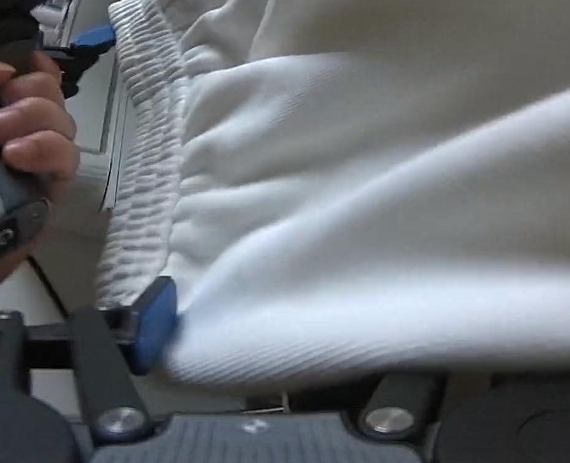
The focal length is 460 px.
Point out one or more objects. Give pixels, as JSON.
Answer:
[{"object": "cloth", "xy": [434, 105]}, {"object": "ribbed elastic waistband", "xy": [145, 117]}]

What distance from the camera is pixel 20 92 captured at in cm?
20.7

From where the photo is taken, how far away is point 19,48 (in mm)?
229

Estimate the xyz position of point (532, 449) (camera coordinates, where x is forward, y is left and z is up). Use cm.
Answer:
(5.0, -3.3, -3.0)

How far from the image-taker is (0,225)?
7.17 inches

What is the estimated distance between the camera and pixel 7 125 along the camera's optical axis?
19.4 centimetres

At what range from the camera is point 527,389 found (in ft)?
0.205

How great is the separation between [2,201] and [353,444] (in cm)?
19.2

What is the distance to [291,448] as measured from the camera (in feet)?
0.181

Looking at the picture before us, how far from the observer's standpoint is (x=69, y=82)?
314 mm

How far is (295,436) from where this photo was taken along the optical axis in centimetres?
5.8

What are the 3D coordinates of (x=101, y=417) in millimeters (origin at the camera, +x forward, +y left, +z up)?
(59, 26, -27)

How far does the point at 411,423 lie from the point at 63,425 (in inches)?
1.89
